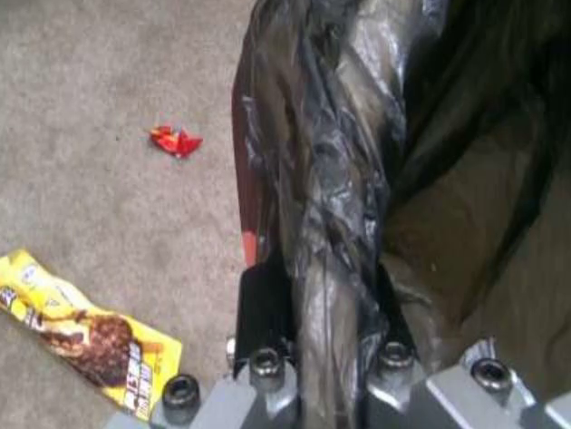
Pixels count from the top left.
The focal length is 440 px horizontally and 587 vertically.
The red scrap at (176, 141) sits 63.5 centimetres from the camera.
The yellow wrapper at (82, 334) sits 42.7 centimetres from the camera.
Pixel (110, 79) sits 66.8 centimetres from the camera.
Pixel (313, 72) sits 13.2 centimetres from the camera.
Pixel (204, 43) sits 80.0 centimetres from the camera.
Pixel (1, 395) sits 38.9 centimetres from the camera.
